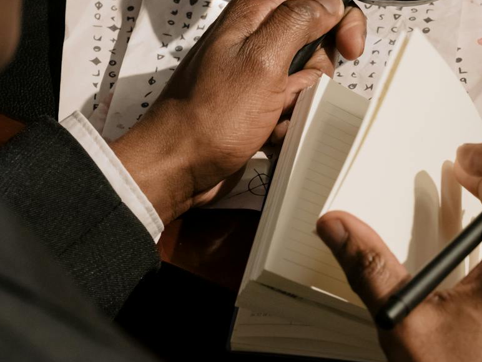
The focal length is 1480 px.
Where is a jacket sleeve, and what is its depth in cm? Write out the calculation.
Position in the image: (72, 212)
Endpoints: (12, 140), (132, 289)
Span in pixels = √((132 − 12)² + (289 − 140)²) = 191 px
Actual span ≈ 11.3 cm
Distance from the camera = focal length × actual span ÷ span in pixels = 1480 × 11.3 ÷ 191 = 87.6 cm
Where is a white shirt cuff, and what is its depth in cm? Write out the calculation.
Position in the image: (115, 172)
Endpoints: (69, 114), (161, 234)
Span in pixels = √((161 − 69)² + (234 − 114)²) = 151 px
Actual span ≈ 9.1 cm
Distance from the camera = focal length × actual span ÷ span in pixels = 1480 × 9.1 ÷ 151 = 89.2 cm
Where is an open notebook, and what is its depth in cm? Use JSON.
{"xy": [434, 206], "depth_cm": 82.5}
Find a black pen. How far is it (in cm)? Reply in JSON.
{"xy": [443, 263], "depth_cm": 76.3}
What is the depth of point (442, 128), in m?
0.84
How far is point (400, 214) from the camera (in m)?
0.80
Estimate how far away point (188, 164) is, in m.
0.89
